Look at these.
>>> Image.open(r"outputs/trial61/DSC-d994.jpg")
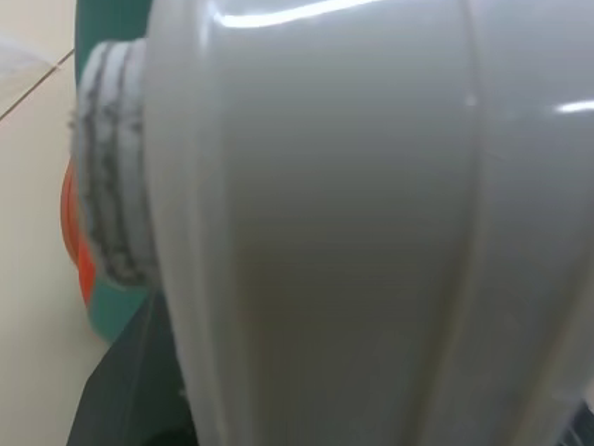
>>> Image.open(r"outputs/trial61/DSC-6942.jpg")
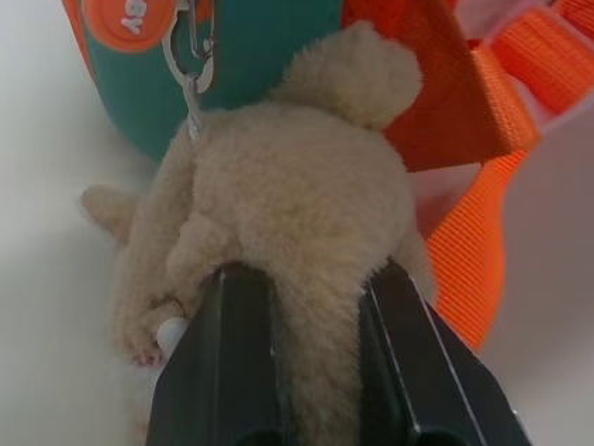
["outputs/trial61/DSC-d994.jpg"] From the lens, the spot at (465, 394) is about 2.6 inches away.
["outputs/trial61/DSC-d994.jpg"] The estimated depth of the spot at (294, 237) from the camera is 2.2 inches.
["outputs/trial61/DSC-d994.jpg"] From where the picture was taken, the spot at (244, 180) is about 2.1 inches away.
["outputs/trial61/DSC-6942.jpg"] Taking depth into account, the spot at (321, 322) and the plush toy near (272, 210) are 0.7 inches apart.
